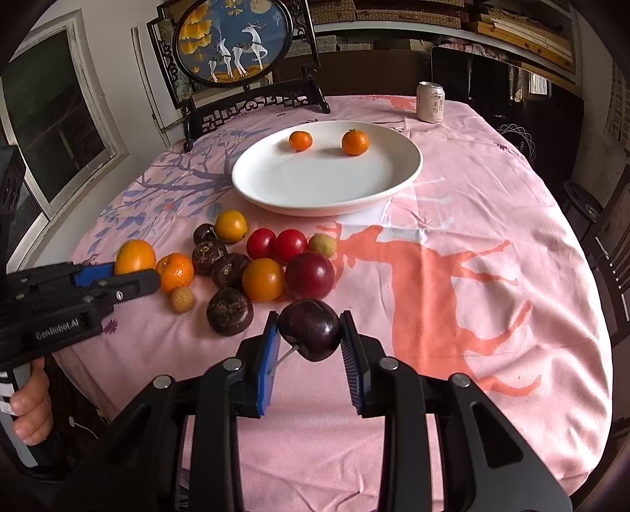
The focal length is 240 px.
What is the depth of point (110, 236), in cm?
33.5
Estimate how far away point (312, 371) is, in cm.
15.9
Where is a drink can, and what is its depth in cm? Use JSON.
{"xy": [429, 95], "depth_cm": 38.1}
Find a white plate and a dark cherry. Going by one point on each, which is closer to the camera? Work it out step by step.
White plate: pixel (315, 182), depth ≈ 30.2 cm
Dark cherry: pixel (309, 324), depth ≈ 10.3 cm
Compare the depths: 10.3 < 30.2
Answer: dark cherry
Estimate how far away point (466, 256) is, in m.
0.197
